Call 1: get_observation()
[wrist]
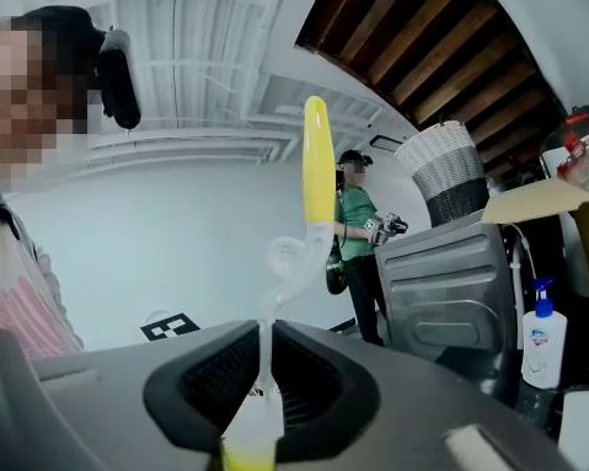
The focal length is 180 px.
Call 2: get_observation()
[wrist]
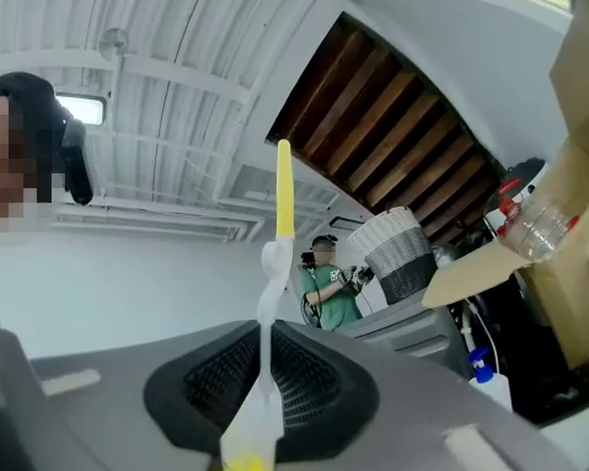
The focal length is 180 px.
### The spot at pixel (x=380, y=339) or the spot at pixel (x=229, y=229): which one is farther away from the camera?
The spot at pixel (x=229, y=229).

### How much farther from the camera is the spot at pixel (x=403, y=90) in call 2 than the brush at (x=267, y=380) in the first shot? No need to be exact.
1.1m.

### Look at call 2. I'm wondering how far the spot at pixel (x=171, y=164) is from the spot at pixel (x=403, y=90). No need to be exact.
About 2.2m.

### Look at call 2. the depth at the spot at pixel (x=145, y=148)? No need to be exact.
About 1.3m.

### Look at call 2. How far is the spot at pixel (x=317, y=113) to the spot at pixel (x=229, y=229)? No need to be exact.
About 1.7m.

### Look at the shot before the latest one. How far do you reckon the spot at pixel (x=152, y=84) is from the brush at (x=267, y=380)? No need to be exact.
About 2.0m.

